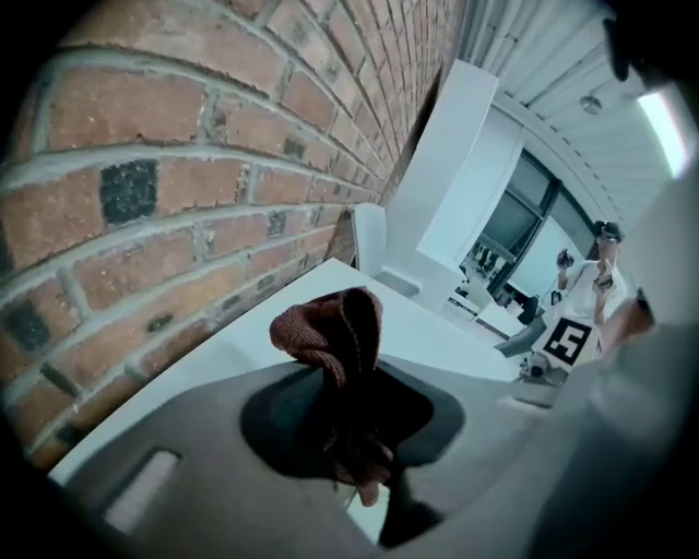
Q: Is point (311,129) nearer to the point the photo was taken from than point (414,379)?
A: Nope.
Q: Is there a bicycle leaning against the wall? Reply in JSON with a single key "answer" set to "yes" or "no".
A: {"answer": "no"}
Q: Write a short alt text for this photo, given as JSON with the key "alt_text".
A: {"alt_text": "Fisheye view from a gripper holding a brown cloth above a white table beside a brick wall, with a person in the background."}
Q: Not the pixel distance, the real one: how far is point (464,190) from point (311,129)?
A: 215.0 centimetres.
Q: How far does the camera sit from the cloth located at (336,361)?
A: 8.8 centimetres.
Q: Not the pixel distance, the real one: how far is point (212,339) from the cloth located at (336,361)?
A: 18.2 centimetres.
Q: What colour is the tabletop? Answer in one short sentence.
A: The tabletop is white.
